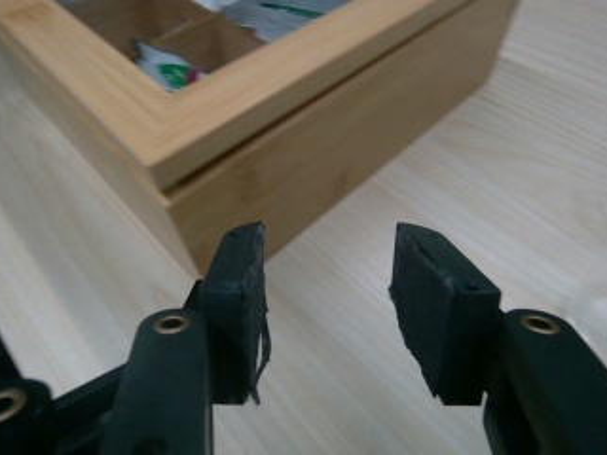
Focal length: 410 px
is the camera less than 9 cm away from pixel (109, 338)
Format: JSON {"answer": false}
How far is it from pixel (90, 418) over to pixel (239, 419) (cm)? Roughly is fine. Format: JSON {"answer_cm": 11}
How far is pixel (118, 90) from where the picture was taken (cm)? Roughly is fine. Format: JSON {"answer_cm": 14}
